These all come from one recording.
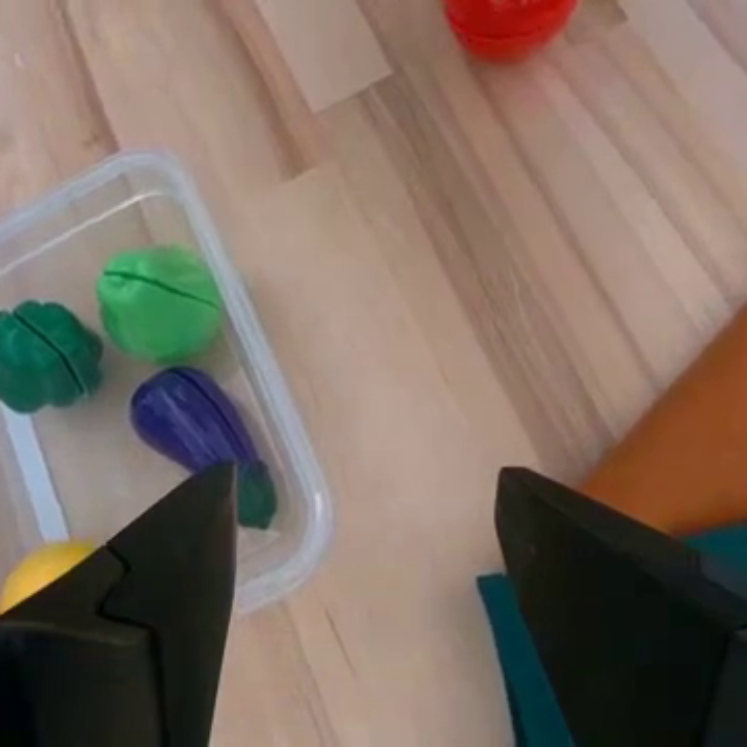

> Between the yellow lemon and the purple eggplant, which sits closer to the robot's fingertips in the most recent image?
purple eggplant
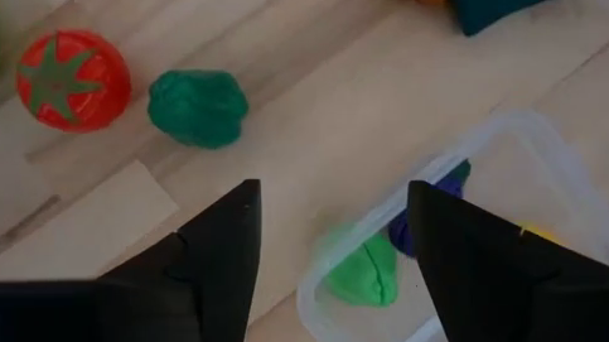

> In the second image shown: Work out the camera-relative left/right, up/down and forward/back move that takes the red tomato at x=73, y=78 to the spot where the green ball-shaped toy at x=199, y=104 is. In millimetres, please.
right: 60, down: 12, forward: 7
